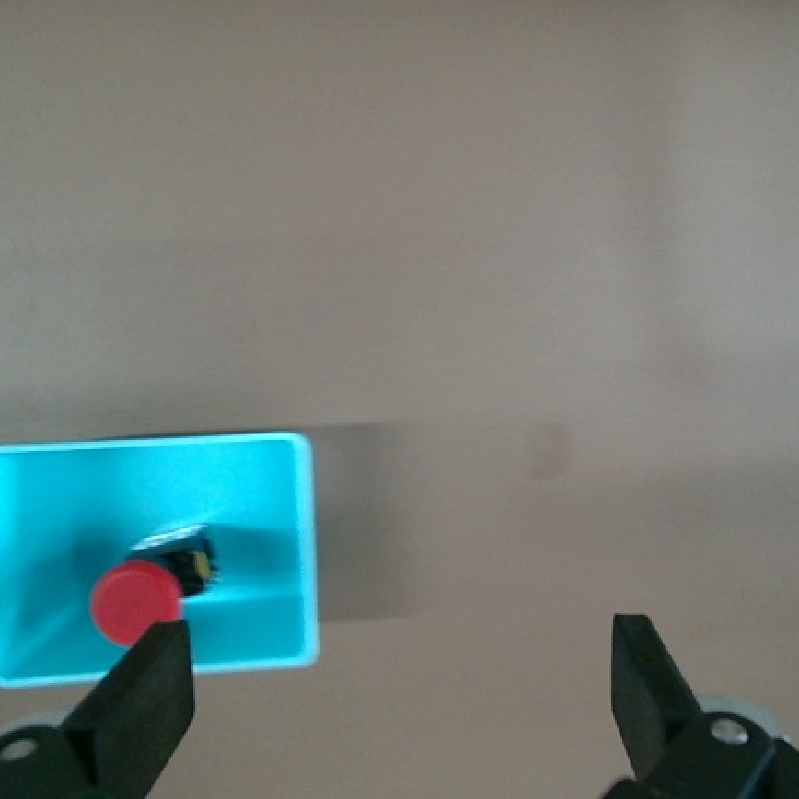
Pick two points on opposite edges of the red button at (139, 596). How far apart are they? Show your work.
Real size ≈ 3.9 cm
Edges: (94, 620), (176, 578)
Size in the image = √((176 − 94)² + (620 − 578)²) = 92 px
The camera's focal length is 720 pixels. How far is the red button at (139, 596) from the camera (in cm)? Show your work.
Depth = focal length × real size / size in the image = 720 × 3.9 / 92 = 30.5 cm
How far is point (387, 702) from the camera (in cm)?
40.5
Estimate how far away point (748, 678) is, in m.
0.424
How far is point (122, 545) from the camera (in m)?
0.389
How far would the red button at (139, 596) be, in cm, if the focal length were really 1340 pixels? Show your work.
Depth = focal length × real size / size in the image = 1340 × 3.9 / 92 = 56.8 cm
